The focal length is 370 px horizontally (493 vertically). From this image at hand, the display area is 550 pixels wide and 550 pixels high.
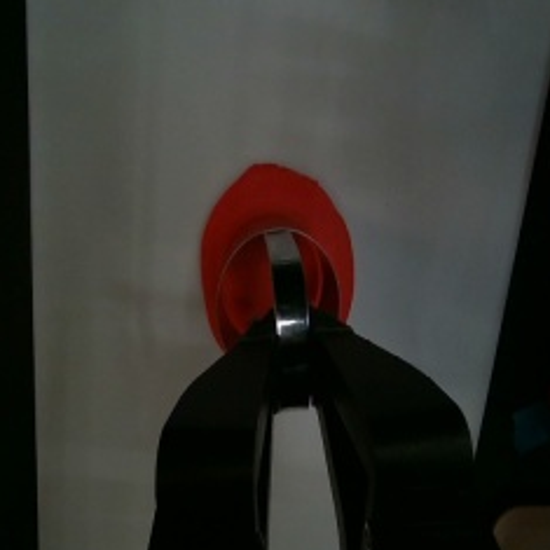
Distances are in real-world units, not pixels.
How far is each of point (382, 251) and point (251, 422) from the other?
0.169m

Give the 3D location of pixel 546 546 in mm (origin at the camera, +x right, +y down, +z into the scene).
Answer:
(181, 136, 243)

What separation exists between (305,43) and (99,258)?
5.86 inches

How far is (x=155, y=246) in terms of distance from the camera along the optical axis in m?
0.213

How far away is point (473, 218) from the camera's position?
0.740 feet

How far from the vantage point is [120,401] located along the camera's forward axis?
0.225 m

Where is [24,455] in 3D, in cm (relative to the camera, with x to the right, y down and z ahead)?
(-15.8, 8.5, 22.5)

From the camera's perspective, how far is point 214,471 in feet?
0.227

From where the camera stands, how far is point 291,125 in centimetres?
20.8

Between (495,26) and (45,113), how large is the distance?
0.254m

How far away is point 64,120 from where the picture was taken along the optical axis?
199 millimetres

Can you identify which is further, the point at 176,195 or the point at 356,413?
the point at 176,195

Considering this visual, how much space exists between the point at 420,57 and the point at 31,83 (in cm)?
21.5

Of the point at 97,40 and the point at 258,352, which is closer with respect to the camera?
the point at 258,352

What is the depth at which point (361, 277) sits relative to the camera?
22.5 cm

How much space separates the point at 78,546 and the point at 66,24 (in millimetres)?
241

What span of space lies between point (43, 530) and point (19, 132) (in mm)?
188

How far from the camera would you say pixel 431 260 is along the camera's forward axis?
0.227m

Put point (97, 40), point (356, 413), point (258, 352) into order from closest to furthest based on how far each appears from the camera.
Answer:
1. point (356, 413)
2. point (258, 352)
3. point (97, 40)

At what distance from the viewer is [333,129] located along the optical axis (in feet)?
0.692

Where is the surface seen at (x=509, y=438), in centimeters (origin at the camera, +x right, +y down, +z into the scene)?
(15.2, 8.0, 23.6)

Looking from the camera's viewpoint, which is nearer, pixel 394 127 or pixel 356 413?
pixel 356 413

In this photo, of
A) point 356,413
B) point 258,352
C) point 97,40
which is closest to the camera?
point 356,413
